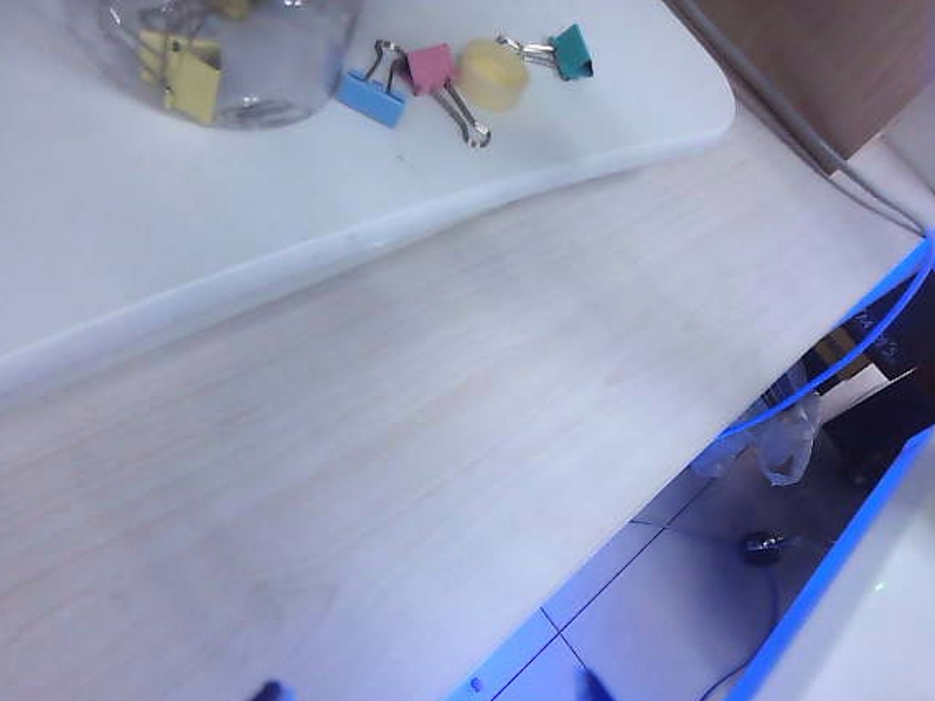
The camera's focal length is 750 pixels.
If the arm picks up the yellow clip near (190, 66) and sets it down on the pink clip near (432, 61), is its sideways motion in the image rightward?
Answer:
Yes.
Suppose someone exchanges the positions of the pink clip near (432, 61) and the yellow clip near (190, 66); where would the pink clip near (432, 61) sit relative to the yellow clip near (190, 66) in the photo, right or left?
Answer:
Left.
